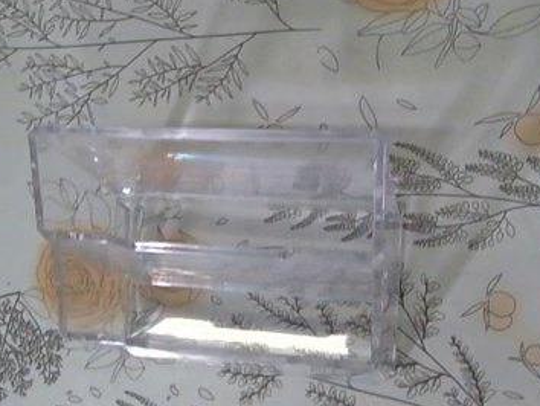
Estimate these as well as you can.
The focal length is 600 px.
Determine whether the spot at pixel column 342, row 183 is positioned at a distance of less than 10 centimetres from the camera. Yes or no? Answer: No
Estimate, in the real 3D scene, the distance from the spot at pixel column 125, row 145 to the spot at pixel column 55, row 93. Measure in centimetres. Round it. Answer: 4 centimetres
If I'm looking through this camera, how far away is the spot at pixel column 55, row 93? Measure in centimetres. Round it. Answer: 25 centimetres
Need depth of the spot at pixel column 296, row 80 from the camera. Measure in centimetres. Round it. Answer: 22 centimetres
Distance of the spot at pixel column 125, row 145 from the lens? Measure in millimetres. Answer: 237 millimetres
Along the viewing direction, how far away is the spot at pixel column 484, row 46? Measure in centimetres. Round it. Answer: 20 centimetres
